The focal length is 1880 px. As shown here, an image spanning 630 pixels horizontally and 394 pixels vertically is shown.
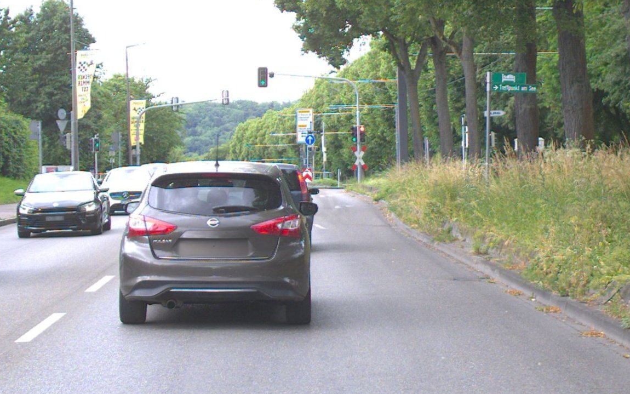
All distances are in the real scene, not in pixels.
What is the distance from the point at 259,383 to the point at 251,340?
131 inches

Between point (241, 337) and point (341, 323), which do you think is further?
point (341, 323)

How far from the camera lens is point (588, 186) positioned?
2589cm

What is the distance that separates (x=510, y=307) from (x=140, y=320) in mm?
4593

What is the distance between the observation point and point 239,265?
54.0 feet

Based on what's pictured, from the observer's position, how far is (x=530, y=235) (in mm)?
26475

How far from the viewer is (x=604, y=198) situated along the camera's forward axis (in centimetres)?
2400

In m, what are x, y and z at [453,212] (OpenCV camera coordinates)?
(2.72, 0.31, 36.97)

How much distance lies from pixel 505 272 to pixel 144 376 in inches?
484

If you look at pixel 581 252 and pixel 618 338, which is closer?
pixel 618 338

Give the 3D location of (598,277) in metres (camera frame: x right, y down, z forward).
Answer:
(2.94, 0.83, 19.51)

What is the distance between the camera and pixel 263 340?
16138 mm

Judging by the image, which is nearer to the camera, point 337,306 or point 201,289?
point 201,289

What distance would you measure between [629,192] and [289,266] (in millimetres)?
8927

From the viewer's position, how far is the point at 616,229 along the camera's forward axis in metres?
23.0

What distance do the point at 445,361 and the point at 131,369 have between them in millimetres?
2462

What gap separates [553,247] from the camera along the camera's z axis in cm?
2409

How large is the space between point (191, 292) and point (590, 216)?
833cm

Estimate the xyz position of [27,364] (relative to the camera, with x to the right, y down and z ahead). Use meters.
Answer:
(-2.17, 1.25, 14.14)

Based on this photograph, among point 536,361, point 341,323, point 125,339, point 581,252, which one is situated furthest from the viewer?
point 581,252

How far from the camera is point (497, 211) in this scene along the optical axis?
3000 cm

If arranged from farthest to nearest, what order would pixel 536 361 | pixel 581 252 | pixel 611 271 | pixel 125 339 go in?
pixel 581 252 > pixel 611 271 > pixel 125 339 > pixel 536 361

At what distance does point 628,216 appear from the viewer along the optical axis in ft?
75.8
